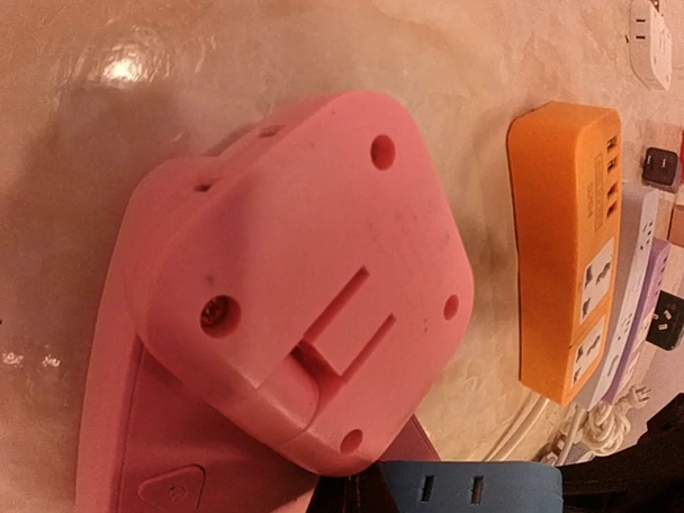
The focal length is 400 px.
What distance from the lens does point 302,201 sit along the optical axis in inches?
2.14

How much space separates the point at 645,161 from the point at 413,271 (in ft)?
0.962

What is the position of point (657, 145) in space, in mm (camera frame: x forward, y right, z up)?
(258, 271, 96)

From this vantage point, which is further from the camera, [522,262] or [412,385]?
[522,262]

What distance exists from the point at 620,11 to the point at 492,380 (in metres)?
0.243

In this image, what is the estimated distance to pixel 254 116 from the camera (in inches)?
3.65

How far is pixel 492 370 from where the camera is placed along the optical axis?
19.1 centimetres

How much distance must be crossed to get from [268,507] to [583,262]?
14.5 centimetres

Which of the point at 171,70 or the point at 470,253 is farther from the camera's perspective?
the point at 470,253

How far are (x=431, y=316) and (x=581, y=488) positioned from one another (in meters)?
0.116

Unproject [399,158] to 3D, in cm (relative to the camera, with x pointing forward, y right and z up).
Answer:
(6.5, 1.0, 1.6)

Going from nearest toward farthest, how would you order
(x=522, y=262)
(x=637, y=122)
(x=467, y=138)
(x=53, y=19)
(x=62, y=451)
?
(x=53, y=19) → (x=62, y=451) → (x=467, y=138) → (x=522, y=262) → (x=637, y=122)

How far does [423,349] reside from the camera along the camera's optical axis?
0.079 metres

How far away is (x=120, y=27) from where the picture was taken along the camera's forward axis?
69 mm

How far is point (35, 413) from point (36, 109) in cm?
7.9

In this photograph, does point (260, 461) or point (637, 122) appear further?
point (637, 122)

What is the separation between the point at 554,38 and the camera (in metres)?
0.144

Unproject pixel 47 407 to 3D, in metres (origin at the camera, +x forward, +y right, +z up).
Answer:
(0.083, -0.081, -0.041)

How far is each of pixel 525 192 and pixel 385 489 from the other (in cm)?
12.4

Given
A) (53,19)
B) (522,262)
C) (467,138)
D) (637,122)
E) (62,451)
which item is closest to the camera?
(53,19)

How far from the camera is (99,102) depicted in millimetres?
72

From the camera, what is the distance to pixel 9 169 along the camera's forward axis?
65 mm

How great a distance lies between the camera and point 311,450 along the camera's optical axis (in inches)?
2.52
